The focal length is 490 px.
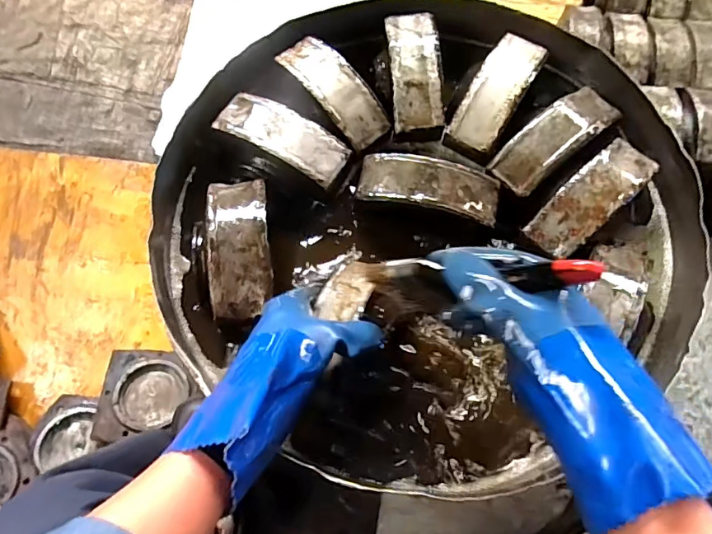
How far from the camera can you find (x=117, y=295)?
3.098 feet

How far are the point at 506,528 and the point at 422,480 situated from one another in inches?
13.56

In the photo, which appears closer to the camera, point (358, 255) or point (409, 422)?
point (409, 422)

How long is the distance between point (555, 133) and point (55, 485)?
1.886ft

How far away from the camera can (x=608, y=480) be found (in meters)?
0.291

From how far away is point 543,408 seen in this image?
0.335 meters

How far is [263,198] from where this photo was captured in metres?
0.536

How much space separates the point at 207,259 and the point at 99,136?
0.784m

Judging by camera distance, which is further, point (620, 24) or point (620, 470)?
point (620, 24)

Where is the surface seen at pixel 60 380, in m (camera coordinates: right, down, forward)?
(-0.546, 0.210, 0.901)

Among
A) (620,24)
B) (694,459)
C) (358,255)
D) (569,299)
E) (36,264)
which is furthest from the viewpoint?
(36,264)

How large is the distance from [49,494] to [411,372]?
33.2 centimetres

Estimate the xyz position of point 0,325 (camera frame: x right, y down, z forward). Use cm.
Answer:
(-69.1, 11.5, 94.7)

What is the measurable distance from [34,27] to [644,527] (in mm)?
1561

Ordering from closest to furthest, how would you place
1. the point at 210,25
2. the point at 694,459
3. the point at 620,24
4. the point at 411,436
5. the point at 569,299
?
the point at 694,459
the point at 569,299
the point at 411,436
the point at 620,24
the point at 210,25

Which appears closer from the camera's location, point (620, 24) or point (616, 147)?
point (616, 147)

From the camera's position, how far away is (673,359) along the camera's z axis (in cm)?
47.5

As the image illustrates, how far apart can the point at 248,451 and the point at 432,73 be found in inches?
18.29

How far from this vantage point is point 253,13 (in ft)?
4.002

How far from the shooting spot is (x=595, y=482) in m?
0.298

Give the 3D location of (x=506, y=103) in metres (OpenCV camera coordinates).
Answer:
(0.175, -0.190, 0.566)

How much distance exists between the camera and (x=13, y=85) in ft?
3.896

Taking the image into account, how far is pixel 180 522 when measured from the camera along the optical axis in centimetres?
31.9
